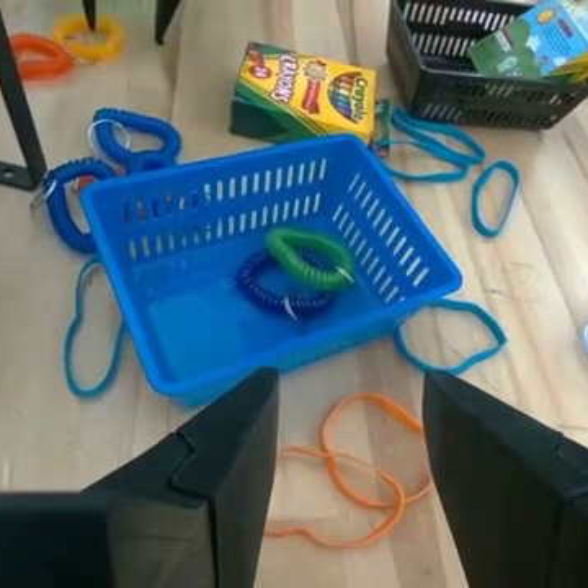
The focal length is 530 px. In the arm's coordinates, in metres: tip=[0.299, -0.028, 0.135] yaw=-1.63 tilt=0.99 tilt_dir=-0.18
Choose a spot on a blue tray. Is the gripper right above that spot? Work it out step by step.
Blue tray: at (201, 342)
Where the gripper would land: (271, 537)
Error right in the picture ≈ -0.040 m
Error up in the picture ≈ 0.090 m
Picture right, in the arm's axes = (cos(yaw), sin(yaw)) = (cos(-1.63), sin(-1.63)) = (-0.059, -0.998)
Picture up, in the arm's axes = (-sin(yaw), cos(yaw)) = (0.998, -0.059)
Move = error right * picture right + error up * picture up = -0.040 * (-0.059, -0.998) + 0.090 * (0.998, -0.059) = (0.092, 0.035) m
Target = tip + move = (0.299, -0.028) + (0.092, 0.035) = (0.391, 0.007) m
Distance to move = sqrt(0.092^2 + 0.035^2) = 0.098 m
Lined up (within 0.02 m)? 0.098 >= 0.02, so no
